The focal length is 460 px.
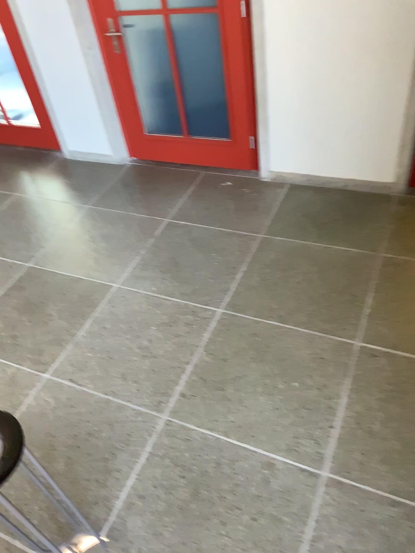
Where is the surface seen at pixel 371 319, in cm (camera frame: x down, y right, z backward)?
(25, 84, -232)

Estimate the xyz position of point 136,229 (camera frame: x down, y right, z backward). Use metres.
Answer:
(-0.29, -0.49, -3.18)

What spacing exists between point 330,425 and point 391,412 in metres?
0.26

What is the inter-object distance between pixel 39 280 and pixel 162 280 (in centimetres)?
81

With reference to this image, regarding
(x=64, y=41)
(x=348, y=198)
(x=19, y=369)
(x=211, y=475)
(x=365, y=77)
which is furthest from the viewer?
(x=64, y=41)

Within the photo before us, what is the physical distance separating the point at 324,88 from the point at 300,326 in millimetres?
1494

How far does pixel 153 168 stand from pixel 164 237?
0.94 meters

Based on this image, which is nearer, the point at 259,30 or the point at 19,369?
the point at 19,369

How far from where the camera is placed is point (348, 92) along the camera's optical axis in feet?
9.10

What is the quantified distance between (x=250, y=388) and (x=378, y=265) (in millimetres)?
1064

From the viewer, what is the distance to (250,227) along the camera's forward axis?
3027 mm

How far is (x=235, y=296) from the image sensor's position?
8.49ft

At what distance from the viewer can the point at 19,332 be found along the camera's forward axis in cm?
260

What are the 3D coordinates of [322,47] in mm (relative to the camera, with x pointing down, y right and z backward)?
(-1295, 670, -2662)

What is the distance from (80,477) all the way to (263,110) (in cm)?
243

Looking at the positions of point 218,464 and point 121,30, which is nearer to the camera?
point 218,464

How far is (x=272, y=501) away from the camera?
5.78 ft

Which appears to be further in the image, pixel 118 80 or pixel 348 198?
pixel 118 80

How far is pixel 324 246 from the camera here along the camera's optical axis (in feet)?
9.14

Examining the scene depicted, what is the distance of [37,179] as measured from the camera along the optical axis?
3914 mm

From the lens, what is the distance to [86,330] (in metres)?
2.54

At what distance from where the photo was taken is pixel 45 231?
3.32m

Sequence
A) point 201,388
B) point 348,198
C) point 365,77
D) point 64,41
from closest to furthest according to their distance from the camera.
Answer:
point 201,388 → point 365,77 → point 348,198 → point 64,41
